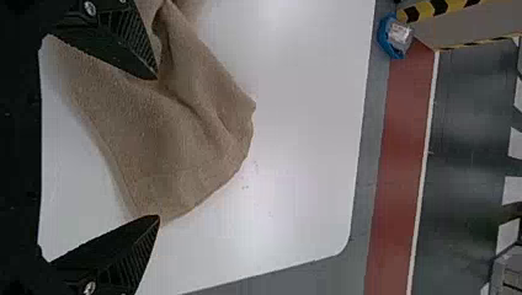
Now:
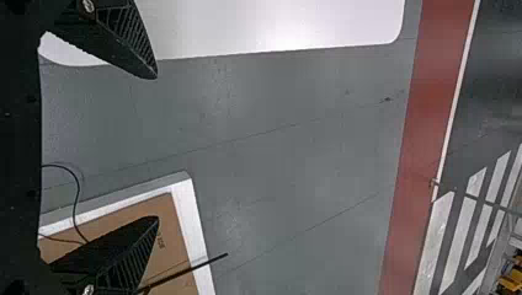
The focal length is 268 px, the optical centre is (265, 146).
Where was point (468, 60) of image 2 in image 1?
[423, 205]
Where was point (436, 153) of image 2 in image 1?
out of view
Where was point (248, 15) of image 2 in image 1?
[176, 257]
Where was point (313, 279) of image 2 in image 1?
out of view
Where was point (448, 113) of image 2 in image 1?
[409, 255]
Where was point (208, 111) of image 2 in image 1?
hidden
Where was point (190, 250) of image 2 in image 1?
out of view
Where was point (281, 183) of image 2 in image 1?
out of view
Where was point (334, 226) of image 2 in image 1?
out of view
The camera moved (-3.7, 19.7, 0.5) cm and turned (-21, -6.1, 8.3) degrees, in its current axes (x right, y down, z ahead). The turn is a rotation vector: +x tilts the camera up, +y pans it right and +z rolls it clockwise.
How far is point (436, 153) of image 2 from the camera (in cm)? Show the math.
Same point in image 1: out of view, so can't triangulate
Depth by eye ≈ 276.6 cm
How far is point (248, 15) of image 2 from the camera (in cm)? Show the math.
Same point in image 1: (176, 257)
Lens distortion: small
With the camera's turn undone = (176, 257) rotated by (21, 6.1, -8.3) degrees = (221, 160)
Disparity in y = 160 - 15 = 145 px
Pixels from centre = 160 - 146 = 14 px
Depth = (focal length × move down - pixels from centre × move ahead) / disparity = (268 × 19.7 - 14 × 0.5) / 145 = (5279.6 - 7) / 145 = 5272.6 / 145 = 36.4 cm
